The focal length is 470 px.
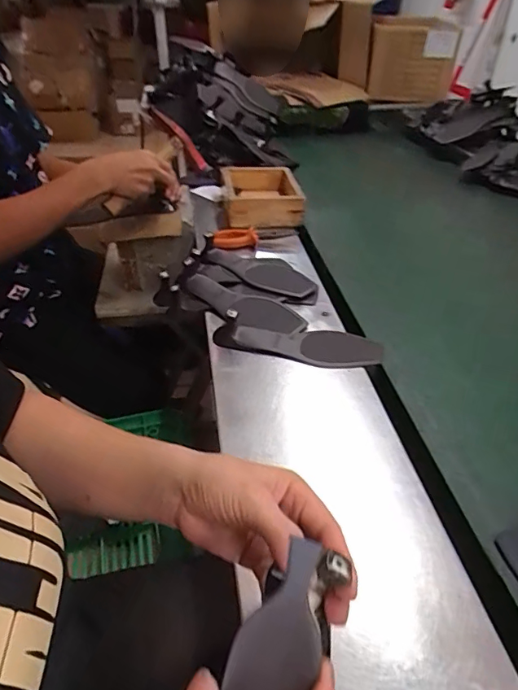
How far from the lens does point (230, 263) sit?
0.81 metres

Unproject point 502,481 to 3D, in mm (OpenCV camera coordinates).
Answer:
(264, 148, 513)

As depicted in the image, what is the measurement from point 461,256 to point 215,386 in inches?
31.56

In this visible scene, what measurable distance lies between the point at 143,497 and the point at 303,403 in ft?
0.90

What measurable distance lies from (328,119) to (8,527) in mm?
1889

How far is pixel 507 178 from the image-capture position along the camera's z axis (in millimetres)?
1223

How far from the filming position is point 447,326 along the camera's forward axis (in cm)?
120.6

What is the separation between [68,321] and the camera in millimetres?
1001

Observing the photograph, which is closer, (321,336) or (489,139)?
(321,336)

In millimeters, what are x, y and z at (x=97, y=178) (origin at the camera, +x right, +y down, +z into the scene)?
(-268, -276, 782)

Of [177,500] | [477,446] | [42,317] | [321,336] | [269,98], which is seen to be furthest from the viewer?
[269,98]

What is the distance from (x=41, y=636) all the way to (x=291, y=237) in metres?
0.79

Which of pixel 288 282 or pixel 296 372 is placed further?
pixel 288 282

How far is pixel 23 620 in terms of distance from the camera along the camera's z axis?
223 mm

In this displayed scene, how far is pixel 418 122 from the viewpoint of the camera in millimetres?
1702

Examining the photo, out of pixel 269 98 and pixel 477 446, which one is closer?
pixel 477 446

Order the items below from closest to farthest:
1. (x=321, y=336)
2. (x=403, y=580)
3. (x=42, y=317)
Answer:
(x=403, y=580)
(x=321, y=336)
(x=42, y=317)

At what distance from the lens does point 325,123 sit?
1.82m

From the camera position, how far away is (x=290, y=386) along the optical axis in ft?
1.95

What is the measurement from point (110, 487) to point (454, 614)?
29.3 centimetres

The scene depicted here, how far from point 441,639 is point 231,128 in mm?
1170

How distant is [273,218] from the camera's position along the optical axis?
973mm

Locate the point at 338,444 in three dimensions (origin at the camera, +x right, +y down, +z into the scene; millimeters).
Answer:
(88, 111, 525)
